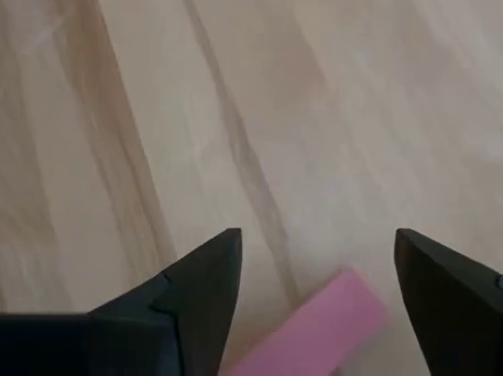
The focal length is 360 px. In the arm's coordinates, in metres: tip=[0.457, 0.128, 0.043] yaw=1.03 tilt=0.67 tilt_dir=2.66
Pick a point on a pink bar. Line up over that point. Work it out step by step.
Pink bar: pixel (310, 332)
Where the gripper would land: (315, 256)
Gap right in the image ≈ -0.002 m
Gap up in the image ≈ -0.029 m
Image right, in the arm's axes = (cos(yaw), sin(yaw)) = (cos(1.03), sin(1.03)) = (0.515, 0.857)
Image up, in the arm's axes = (-sin(yaw), cos(yaw)) = (-0.857, 0.515)
Move = gap right * image right + gap up * image up = -0.002 * (0.515, 0.857) + (-0.029) * (-0.857, 0.515) = (0.024, -0.017) m
Goal = tip + move = (0.457, 0.128) + (0.024, -0.017) = (0.481, 0.111) m
Distance to move = sqrt(0.024^2 + (-0.017)^2) = 0.029 m
Lined up to begin with (within 0.02 m)? 0.029 >= 0.02, so no
